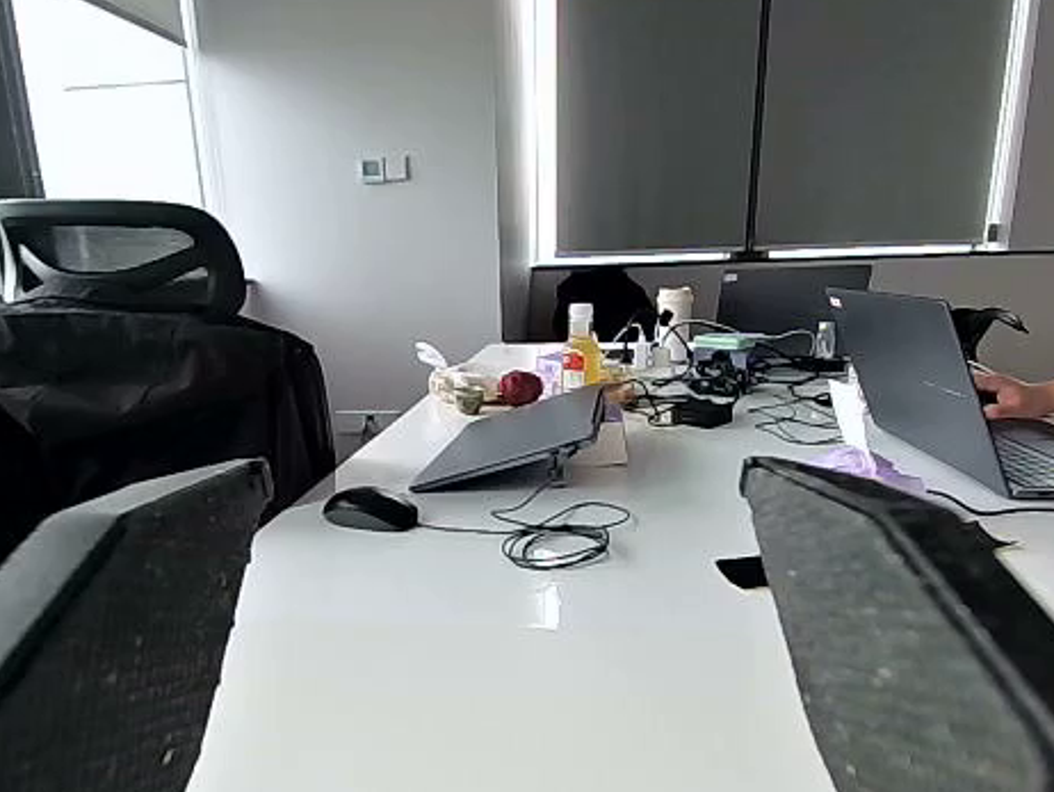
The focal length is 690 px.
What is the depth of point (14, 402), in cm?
71.7
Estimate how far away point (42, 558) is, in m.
0.063
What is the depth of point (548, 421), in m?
0.908
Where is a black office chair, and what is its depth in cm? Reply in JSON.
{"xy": [108, 329], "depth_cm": 74.6}
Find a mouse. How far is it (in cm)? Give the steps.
Location: (370, 512)
Edge pixels: (327, 503), (418, 514)
Apparent size = √((418 - 327)² + (514 - 503)²) = 92 px
True size ≈ 9.8 cm
Distance = focal length × true size / apparent size = 690 × 9.8 / 92 = 73.5 cm
